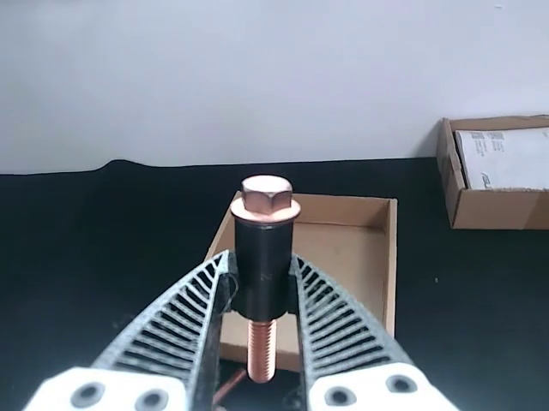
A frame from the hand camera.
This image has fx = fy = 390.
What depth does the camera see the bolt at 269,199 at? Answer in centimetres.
~11.8 centimetres.
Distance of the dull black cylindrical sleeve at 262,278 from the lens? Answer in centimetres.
~12.6 centimetres.
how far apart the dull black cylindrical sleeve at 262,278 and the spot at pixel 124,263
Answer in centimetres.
~33.5 centimetres.
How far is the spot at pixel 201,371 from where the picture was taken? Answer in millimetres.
~87 millimetres.
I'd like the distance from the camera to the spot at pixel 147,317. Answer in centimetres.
~9.8 centimetres.
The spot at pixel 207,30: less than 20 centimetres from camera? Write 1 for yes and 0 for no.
0
